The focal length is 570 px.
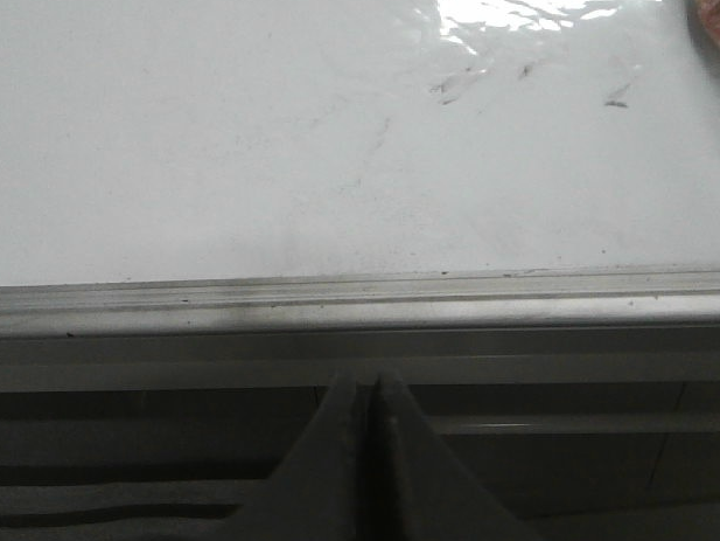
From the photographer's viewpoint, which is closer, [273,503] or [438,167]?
[273,503]

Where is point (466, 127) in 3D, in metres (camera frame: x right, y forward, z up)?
(0.041, 0.218, 0.055)

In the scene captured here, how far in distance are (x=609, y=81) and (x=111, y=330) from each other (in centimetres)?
21.0

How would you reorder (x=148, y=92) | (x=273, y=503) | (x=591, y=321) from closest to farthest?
1. (x=273, y=503)
2. (x=591, y=321)
3. (x=148, y=92)

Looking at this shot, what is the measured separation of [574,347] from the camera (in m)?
0.217

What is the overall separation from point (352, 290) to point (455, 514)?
0.151 meters

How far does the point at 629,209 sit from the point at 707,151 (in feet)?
0.115

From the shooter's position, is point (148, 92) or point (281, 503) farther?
point (148, 92)

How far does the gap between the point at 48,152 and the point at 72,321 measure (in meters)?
0.069

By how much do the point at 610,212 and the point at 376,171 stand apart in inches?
3.48

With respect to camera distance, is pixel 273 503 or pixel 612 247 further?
pixel 612 247

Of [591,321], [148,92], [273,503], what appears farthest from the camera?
[148,92]

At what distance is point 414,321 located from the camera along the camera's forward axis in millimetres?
213

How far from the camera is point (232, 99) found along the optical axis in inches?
8.96

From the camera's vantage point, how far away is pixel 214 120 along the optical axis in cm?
22.8

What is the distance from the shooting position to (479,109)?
0.218 metres

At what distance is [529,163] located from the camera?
21.5 centimetres

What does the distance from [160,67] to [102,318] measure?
0.102 meters

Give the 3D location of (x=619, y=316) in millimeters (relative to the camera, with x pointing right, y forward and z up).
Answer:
(92, 206, -16)

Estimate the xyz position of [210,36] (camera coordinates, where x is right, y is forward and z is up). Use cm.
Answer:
(-6.0, 22.9, 9.4)

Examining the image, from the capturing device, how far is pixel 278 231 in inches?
8.80

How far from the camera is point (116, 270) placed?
0.750 ft

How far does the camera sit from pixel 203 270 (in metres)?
0.226
